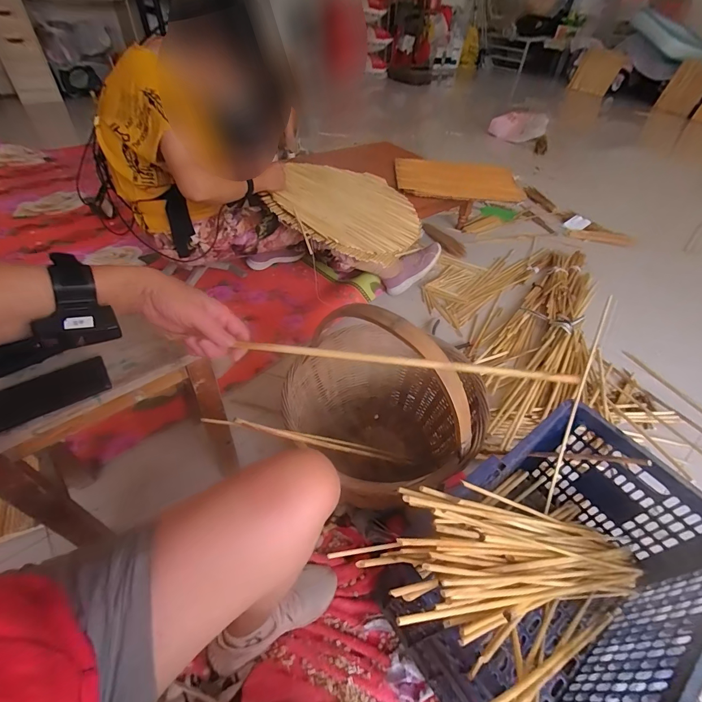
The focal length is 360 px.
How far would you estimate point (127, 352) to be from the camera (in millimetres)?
560

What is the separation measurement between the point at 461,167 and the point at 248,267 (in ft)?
3.605

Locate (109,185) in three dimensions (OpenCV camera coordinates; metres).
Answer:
(-0.767, -0.528, 1.160)

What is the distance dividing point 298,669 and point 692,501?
2.398ft

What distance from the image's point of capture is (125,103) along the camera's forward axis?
34.44 inches

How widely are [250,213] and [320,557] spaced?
3.340ft

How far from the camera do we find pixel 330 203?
4.188ft

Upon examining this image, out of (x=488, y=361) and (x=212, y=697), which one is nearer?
(x=212, y=697)

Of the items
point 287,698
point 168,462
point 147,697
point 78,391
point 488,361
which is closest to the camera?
point 147,697

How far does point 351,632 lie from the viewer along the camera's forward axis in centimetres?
68.1

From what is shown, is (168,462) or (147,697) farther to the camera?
(168,462)

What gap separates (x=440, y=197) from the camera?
158.1 cm

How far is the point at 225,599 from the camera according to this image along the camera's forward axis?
0.382 metres

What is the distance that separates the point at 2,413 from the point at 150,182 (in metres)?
0.777

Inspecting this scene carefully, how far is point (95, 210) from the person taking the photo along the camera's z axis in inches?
67.40

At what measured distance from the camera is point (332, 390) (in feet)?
3.207

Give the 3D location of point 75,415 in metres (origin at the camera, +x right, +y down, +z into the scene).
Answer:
(-0.371, 0.087, 0.492)

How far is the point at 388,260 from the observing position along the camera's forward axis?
1.253 m

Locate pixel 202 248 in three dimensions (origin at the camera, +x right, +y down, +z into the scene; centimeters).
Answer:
(-47.1, -32.4, 115.4)

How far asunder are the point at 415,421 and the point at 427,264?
25.26 inches

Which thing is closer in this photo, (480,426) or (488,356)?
(480,426)

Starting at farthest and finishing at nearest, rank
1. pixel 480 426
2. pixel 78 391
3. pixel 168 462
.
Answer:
pixel 168 462, pixel 480 426, pixel 78 391

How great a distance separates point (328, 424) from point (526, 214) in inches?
70.58
